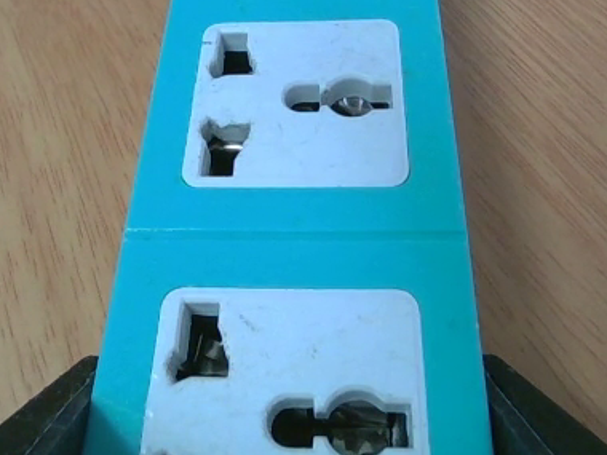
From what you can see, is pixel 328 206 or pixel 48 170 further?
pixel 48 170

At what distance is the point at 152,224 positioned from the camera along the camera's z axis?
8.8cm

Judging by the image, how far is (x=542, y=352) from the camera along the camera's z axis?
0.109m

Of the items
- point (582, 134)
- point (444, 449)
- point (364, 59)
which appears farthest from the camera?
point (582, 134)

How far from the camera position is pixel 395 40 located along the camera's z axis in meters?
0.102

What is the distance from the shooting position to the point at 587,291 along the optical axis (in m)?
0.113

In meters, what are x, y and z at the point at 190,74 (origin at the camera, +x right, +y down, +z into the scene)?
(-0.019, -0.025, 0.101)

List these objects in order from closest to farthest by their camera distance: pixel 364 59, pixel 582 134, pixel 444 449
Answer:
1. pixel 444 449
2. pixel 364 59
3. pixel 582 134

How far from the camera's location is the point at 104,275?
12.1 centimetres

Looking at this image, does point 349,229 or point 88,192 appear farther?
point 88,192

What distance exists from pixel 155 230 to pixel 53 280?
0.145 ft

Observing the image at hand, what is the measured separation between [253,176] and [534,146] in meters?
0.066

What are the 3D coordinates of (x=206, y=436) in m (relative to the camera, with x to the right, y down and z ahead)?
(-0.011, 0.024, 0.075)

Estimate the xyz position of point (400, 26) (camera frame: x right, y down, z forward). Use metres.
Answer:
(0.016, -0.034, 0.104)

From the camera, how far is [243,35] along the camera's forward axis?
0.105 meters

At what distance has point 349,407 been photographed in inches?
3.07

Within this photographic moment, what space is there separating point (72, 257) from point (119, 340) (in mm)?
48

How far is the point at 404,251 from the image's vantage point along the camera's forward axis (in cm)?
8.5

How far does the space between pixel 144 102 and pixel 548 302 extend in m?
0.093

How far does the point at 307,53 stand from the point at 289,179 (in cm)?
2.5

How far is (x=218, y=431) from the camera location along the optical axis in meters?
0.075

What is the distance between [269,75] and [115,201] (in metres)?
0.047

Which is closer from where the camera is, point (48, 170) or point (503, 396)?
point (503, 396)
